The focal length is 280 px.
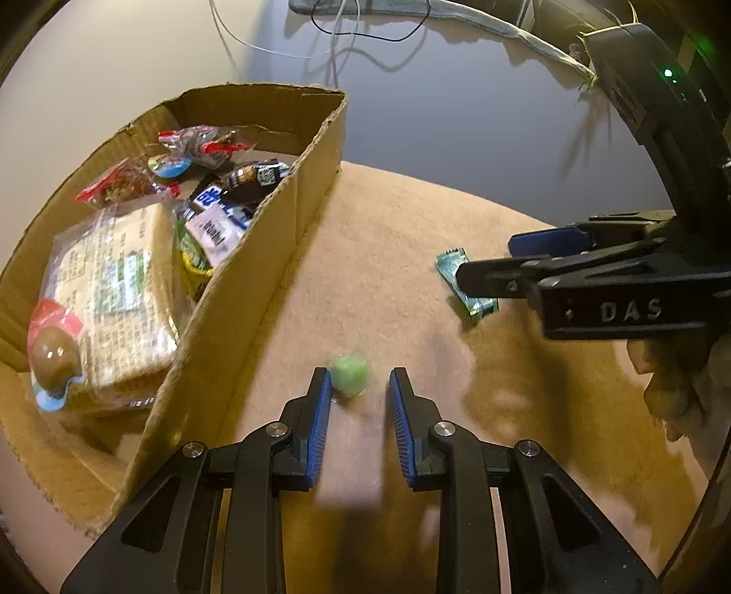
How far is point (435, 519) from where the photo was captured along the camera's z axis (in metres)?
0.10

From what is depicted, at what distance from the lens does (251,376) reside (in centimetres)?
12.2

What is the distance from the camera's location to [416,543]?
92mm

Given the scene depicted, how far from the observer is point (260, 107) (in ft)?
0.57

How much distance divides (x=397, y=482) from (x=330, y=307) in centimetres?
9.2

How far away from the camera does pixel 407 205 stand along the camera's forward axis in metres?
0.19

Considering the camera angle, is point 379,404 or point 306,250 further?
point 306,250

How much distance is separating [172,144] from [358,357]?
212mm

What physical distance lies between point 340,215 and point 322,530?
0.579ft

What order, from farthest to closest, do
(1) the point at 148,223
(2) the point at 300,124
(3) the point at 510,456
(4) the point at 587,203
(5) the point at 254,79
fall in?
(4) the point at 587,203 > (5) the point at 254,79 > (2) the point at 300,124 > (1) the point at 148,223 > (3) the point at 510,456

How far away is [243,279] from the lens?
3.86 inches

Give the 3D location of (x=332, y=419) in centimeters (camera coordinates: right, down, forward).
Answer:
(-1.3, 5.2, 11.8)

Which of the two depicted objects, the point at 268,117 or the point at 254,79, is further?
the point at 254,79

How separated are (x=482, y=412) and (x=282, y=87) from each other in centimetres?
24.9

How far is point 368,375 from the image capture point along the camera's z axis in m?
0.13

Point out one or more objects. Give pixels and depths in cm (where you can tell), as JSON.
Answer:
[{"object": "cardboard box", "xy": [283, 255], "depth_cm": 13.6}, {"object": "packet", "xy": [450, 265]}]

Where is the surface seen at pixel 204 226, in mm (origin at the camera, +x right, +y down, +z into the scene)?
(-82, -40, 127)

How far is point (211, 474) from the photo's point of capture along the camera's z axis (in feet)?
0.20
